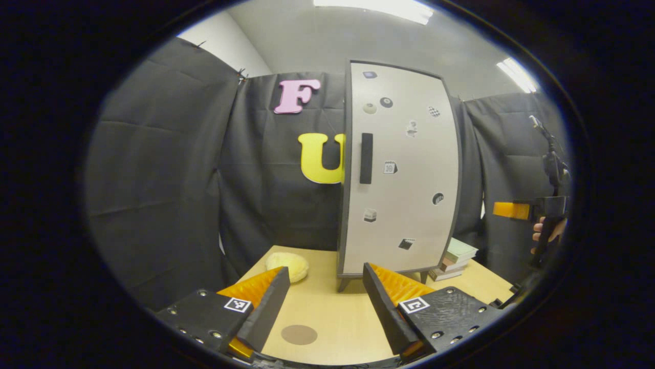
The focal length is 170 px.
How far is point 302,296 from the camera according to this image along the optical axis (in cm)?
49.3

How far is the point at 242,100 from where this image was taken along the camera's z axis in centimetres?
91.3

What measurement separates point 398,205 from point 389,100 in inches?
14.13

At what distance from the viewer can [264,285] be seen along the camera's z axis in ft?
0.334

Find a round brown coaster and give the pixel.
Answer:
(299,334)

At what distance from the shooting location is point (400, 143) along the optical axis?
1.370 feet

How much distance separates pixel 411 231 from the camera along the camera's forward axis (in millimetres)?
446

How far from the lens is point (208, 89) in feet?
2.150

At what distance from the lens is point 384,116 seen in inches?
16.23

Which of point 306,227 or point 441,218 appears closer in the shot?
point 441,218

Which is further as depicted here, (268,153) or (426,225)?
(268,153)

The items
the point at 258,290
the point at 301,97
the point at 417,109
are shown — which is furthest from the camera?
the point at 301,97

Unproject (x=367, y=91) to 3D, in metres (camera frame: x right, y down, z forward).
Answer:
(0.124, -0.328, 0.408)

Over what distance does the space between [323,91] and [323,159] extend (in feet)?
1.912

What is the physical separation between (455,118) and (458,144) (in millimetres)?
105

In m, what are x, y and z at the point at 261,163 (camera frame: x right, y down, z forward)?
(-0.393, -0.165, 0.931)

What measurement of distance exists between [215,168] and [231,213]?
0.340 m

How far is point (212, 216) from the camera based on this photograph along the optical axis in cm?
79.7
